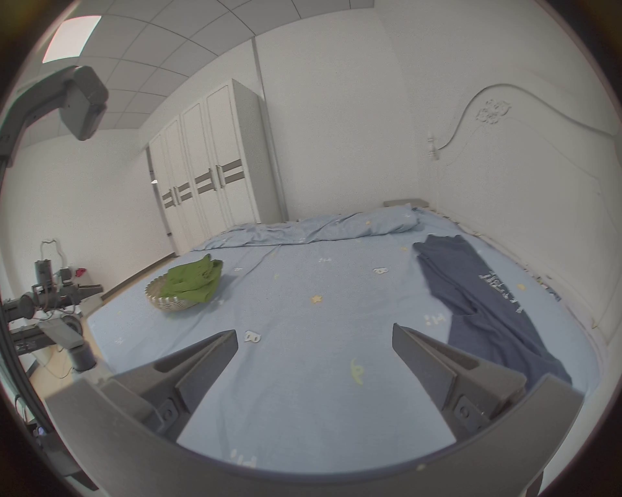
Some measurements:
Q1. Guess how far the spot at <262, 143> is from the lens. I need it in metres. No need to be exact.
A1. 1.6 m

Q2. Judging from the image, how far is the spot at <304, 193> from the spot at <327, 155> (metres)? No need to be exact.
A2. 0.5 m

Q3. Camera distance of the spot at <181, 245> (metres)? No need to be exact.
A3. 2.1 m

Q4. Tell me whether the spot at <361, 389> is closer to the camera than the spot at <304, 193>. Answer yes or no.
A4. yes

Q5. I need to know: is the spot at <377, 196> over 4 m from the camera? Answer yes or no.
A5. no

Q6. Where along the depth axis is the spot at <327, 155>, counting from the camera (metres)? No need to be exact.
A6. 1.7 m

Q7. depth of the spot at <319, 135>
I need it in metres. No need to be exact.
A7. 1.6 m

